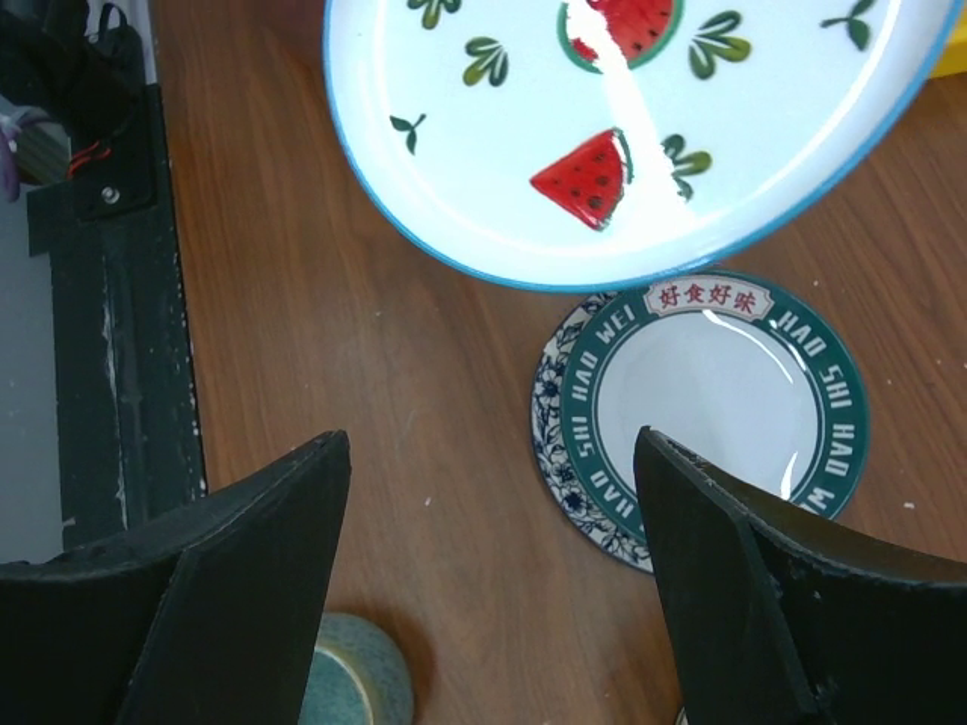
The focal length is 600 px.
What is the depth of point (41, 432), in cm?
46.3
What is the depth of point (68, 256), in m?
0.504
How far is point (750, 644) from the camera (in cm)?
8.2
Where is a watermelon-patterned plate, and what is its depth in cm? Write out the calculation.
Pixel: (555, 144)
Endpoints: (343, 145), (872, 145)
Size in the image = 872 - 343 = 529 px
Physical size ≈ 16.9 cm
Depth = focal length * physical size / size in the image = 600 * 16.9 / 529 = 19.2 cm
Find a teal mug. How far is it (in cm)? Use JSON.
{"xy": [360, 686], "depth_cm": 32.1}
